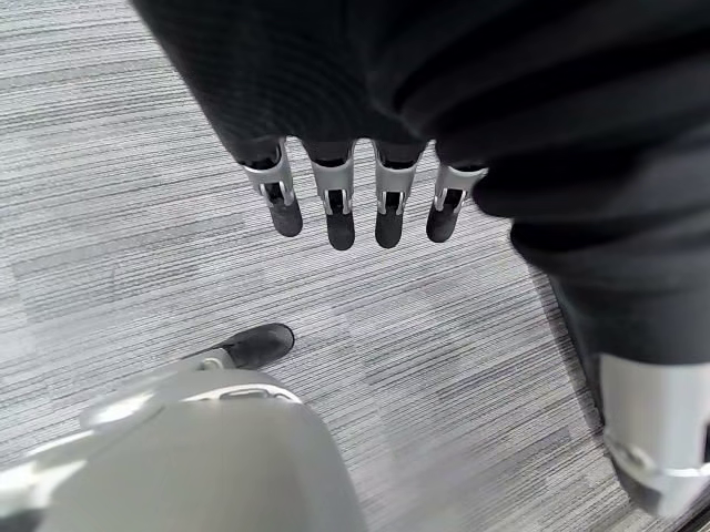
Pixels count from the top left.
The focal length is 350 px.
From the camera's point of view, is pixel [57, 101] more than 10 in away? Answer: Yes.
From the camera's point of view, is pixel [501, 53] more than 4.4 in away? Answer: No.
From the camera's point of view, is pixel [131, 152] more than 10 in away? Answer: Yes.
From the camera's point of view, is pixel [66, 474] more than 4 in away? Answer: Yes.
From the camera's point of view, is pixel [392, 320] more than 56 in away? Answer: No.
